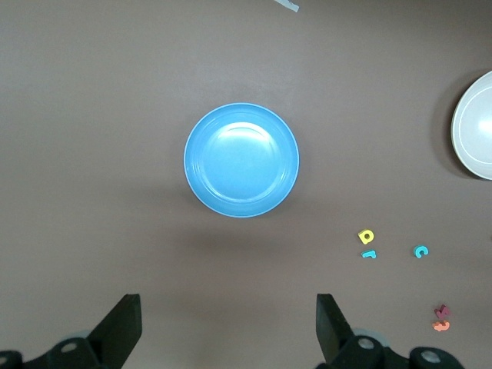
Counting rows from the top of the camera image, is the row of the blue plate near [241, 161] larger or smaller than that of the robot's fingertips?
smaller
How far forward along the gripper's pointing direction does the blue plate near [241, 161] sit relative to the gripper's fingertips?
about 0.374 m
